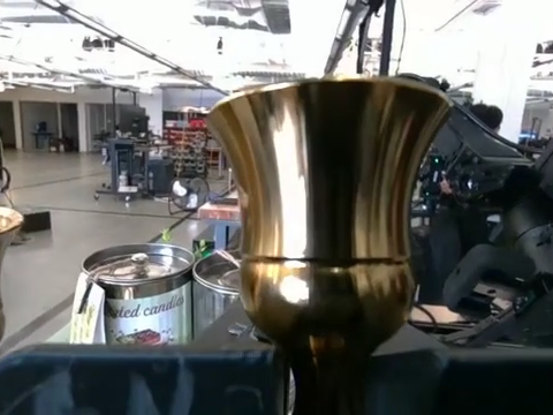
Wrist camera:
Which one is closer to the lens, pixel (47, 238) or the silver jar holder at (136, 302), in this image?
1. the silver jar holder at (136, 302)
2. pixel (47, 238)
1
What is the distance between the camera and pixel (183, 122)?
1. 7.83 metres
2. 3.16 metres
3. 4.98 metres
3
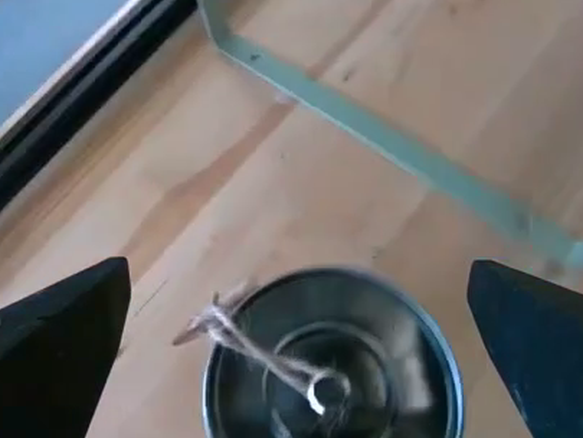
Which one is closer to the lens, the silver jar at (331, 375) or pixel (196, 349), in this image?
1. the silver jar at (331, 375)
2. pixel (196, 349)
1
What is the distance between the camera and pixel (264, 434)?
1. 0.14 metres
2. 0.25 metres
1
